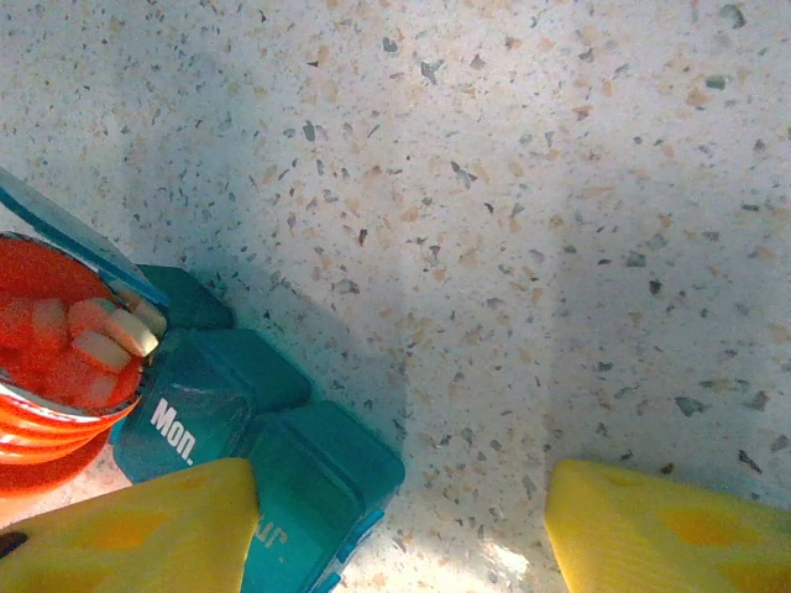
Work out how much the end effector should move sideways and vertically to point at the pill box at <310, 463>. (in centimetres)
Left 1.8 cm, up 0.4 cm.

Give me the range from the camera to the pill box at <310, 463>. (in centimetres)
~9.2 cm.

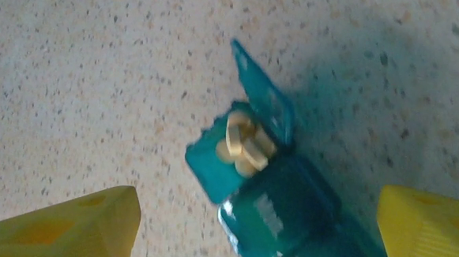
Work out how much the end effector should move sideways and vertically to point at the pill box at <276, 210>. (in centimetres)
Right 0.7 cm, down 1.7 cm.

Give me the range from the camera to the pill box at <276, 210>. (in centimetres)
~11.1 cm.

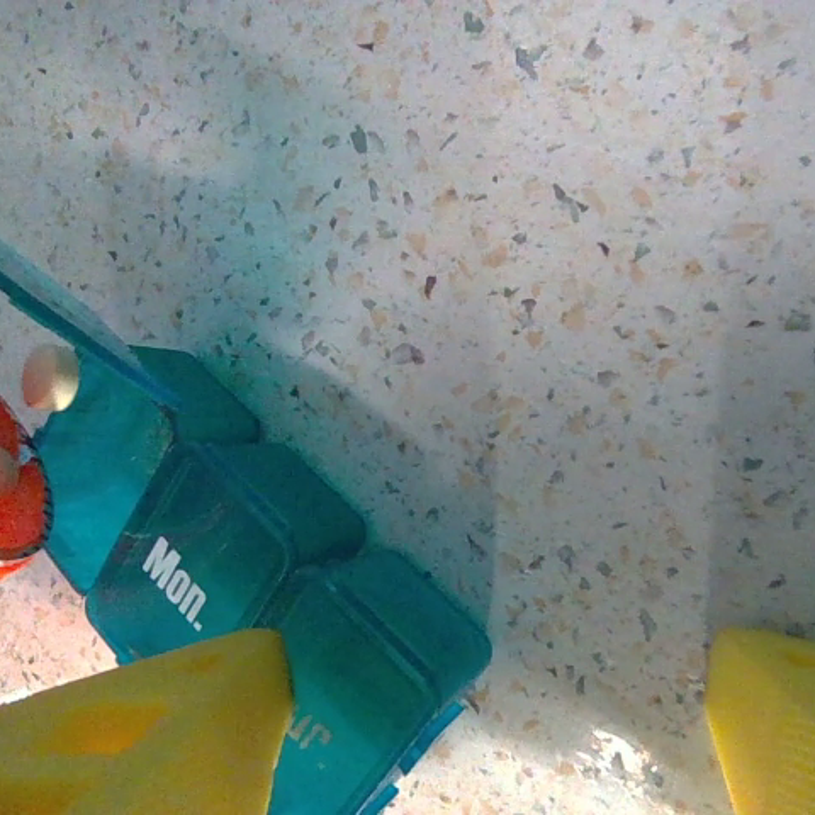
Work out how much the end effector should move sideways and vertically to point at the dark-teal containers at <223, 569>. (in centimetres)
Left 4.1 cm, up 0.7 cm.

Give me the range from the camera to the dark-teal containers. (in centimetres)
~9.9 cm.

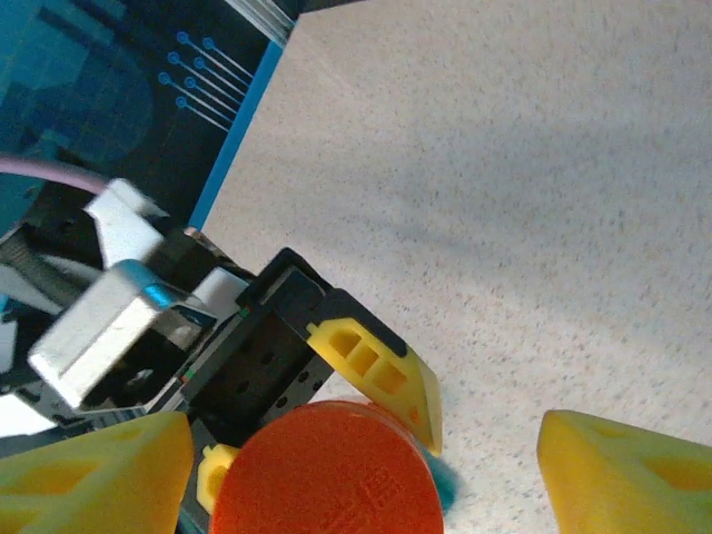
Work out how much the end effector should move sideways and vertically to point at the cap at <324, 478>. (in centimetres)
Left 0.8 cm, down 0.8 cm.

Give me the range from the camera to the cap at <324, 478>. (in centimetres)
~9.2 cm.

